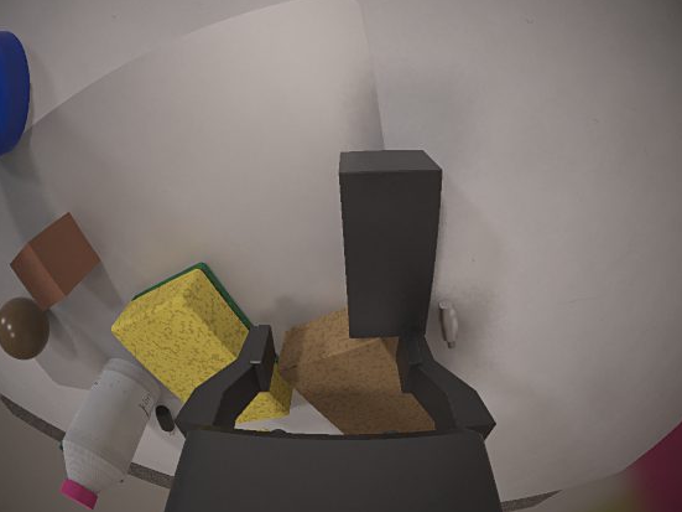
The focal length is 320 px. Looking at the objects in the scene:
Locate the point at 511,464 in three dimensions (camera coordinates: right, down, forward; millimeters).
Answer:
(238, 280, 332)

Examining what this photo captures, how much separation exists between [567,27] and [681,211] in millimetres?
167

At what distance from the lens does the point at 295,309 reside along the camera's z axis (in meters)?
0.188

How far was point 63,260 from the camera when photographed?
0.143 metres

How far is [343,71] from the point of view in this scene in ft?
0.399

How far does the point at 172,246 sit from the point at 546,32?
226 mm

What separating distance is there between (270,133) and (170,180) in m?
0.059

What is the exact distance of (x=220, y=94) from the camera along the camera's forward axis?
126 mm

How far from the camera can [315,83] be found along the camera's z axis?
4.91 inches

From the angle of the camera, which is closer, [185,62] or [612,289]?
[185,62]

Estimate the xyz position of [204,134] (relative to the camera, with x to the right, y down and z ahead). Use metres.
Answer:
(-0.064, -0.058, 0.135)

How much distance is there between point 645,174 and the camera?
13.3 cm

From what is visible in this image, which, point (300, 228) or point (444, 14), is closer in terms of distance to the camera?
point (444, 14)

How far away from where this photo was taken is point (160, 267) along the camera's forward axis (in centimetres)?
17.5

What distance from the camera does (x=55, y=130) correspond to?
12.6 cm

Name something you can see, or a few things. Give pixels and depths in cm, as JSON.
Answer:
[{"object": "sponge", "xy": [194, 337], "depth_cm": 15.5}, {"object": "block", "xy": [389, 238], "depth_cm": 12.4}, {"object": "bottle", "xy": [107, 430], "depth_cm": 17.1}, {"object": "cube", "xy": [55, 262], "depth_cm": 13.6}, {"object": "box", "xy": [349, 377], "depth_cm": 16.8}, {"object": "plug", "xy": [448, 322], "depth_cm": 17.8}]

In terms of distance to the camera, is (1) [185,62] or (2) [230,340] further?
(2) [230,340]

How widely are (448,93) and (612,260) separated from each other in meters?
0.161
